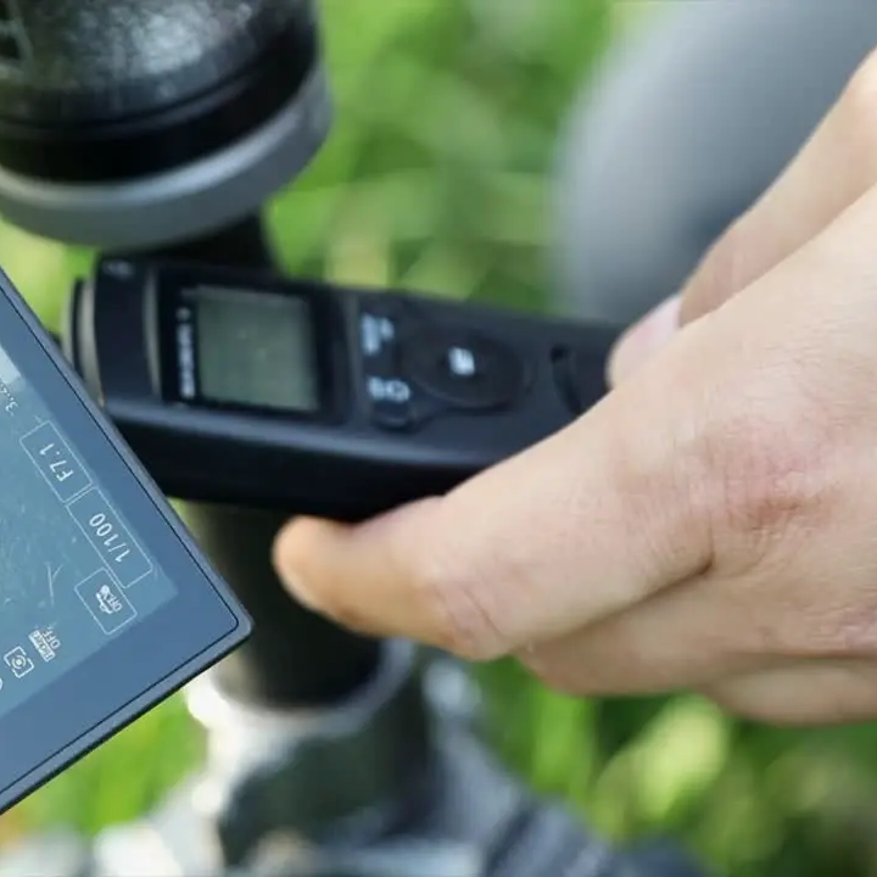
(1) What's the real length of the silver metal part seen at (171, 189), longest dimension? Measure in millimeters. Format: JSON
Solution: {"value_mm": 42}
